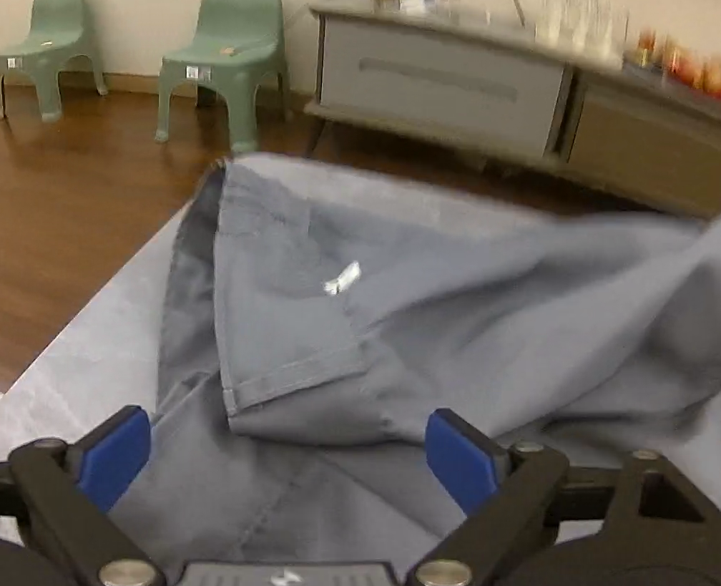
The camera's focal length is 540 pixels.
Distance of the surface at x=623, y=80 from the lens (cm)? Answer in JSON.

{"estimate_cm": 110.1}

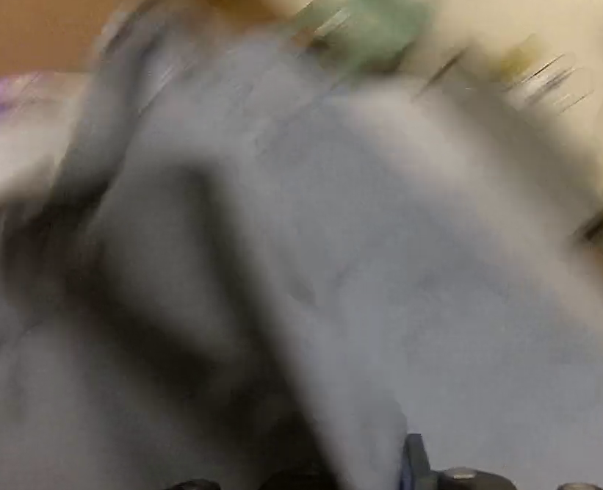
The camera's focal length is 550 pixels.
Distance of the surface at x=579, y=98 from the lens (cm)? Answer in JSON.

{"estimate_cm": 165.6}

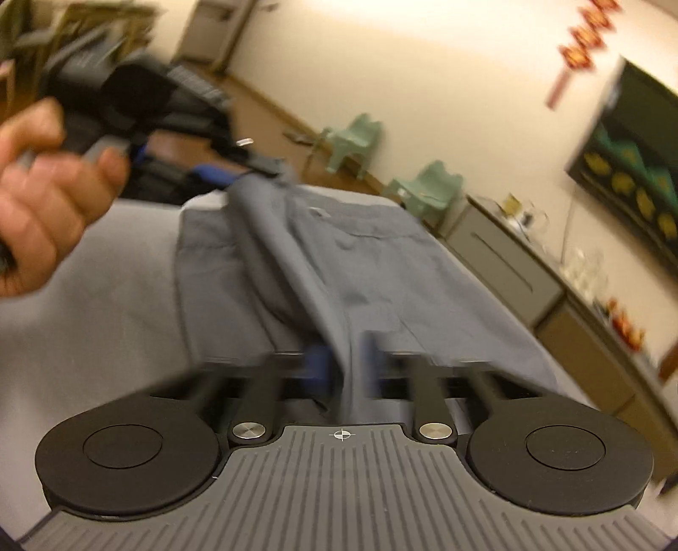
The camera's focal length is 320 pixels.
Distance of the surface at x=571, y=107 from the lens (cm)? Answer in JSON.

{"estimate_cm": 127.1}

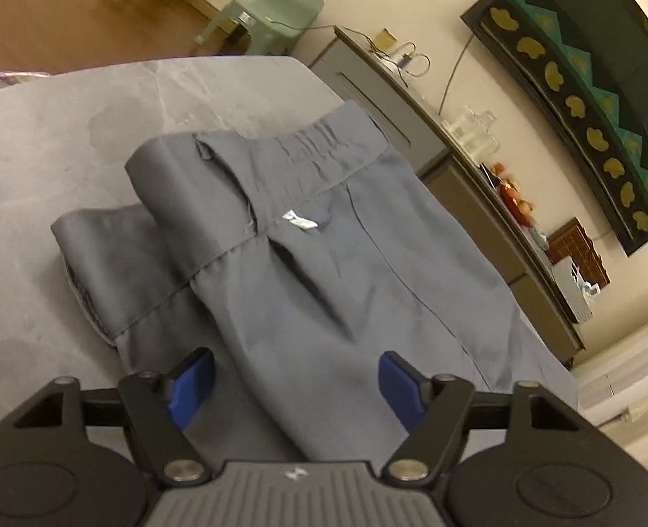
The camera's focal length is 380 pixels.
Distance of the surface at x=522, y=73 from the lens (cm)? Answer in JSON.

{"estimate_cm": 135.7}

